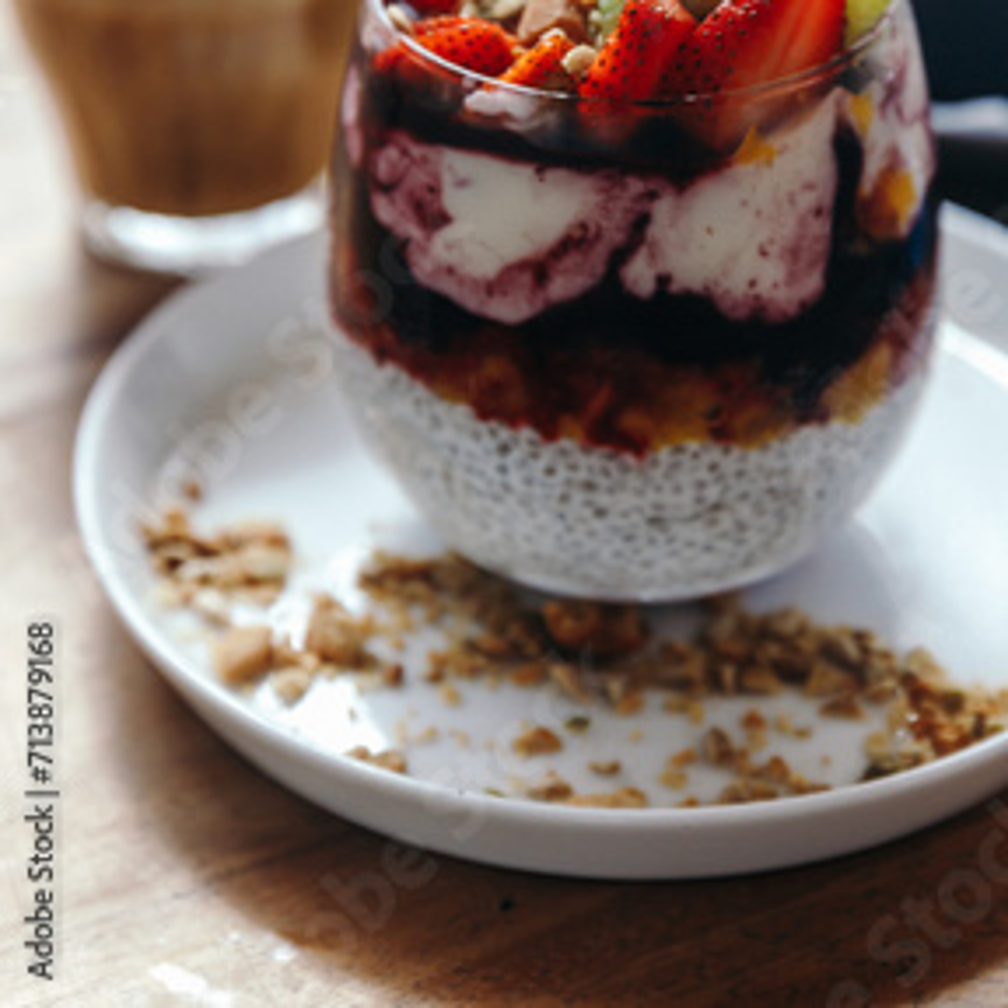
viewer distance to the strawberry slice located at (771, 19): 0.454 metres
